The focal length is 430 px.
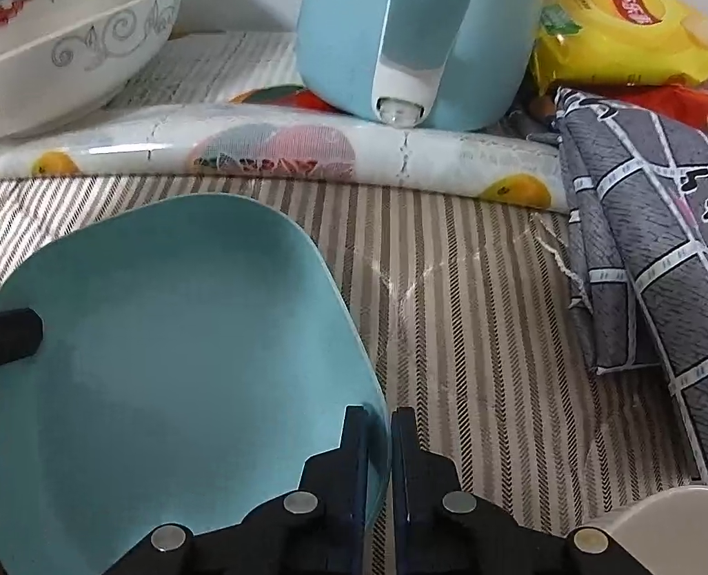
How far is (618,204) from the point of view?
148mm

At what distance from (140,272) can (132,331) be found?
24 millimetres

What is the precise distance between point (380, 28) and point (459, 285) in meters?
0.127

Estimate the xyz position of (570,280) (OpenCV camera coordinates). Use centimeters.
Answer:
(10.6, -0.4, 18.9)

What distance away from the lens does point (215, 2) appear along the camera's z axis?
286 mm

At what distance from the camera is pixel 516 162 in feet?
0.621

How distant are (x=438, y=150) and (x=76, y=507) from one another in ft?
0.690

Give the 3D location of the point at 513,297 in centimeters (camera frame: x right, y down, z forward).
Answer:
(7.1, 0.4, 18.0)

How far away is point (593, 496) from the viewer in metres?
0.134

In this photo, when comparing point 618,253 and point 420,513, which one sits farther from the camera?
point 618,253

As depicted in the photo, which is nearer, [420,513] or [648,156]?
[420,513]

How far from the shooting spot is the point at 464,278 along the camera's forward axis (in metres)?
0.183

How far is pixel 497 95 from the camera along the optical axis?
213 mm

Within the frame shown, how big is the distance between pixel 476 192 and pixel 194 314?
0.140 m

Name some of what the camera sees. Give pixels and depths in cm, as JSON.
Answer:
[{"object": "beige bowl", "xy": [695, 559], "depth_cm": 8.2}, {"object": "light blue square plate", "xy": [164, 359], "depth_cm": 14.2}]

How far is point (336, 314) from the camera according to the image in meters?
0.140

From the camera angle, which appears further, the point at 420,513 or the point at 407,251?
the point at 407,251

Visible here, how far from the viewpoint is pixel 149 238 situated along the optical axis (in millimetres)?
152
